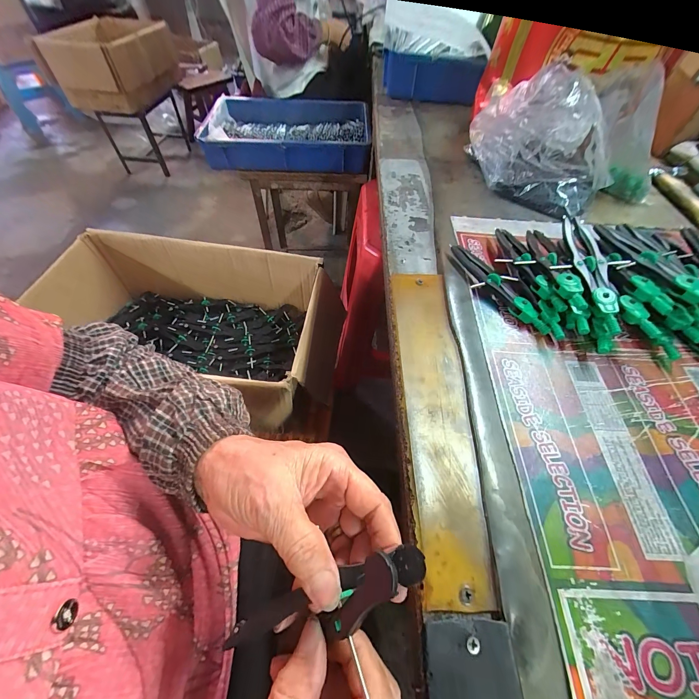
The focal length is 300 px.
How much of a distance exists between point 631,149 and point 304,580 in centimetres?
59.0

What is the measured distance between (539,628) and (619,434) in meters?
0.162

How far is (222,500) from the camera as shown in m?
0.172

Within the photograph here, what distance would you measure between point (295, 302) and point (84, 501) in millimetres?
517

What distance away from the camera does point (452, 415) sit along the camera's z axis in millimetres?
250

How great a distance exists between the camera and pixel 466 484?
0.218m

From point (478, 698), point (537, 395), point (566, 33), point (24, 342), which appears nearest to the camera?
point (478, 698)

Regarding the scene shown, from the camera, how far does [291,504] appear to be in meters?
0.165

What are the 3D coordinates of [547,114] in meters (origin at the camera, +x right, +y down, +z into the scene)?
(0.253, -0.300, 0.387)

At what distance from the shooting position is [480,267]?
0.345m

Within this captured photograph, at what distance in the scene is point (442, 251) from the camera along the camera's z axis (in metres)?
0.371

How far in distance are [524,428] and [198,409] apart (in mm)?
251

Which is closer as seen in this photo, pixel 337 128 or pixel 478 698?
pixel 478 698

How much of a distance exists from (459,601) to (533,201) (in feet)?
1.563

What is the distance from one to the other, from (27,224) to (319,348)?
6.418 feet

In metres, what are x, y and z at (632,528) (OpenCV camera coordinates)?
(0.199, 0.126, 0.212)

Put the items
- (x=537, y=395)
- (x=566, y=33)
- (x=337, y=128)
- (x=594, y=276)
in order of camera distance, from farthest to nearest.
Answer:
1. (x=337, y=128)
2. (x=566, y=33)
3. (x=594, y=276)
4. (x=537, y=395)

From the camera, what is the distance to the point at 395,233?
390 millimetres

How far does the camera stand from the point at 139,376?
0.258 m

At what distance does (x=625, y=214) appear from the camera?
44.0 centimetres

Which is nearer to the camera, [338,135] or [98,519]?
[98,519]

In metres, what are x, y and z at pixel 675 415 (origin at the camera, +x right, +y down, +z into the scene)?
(0.281, 0.057, 0.261)

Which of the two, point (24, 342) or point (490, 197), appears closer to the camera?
point (24, 342)
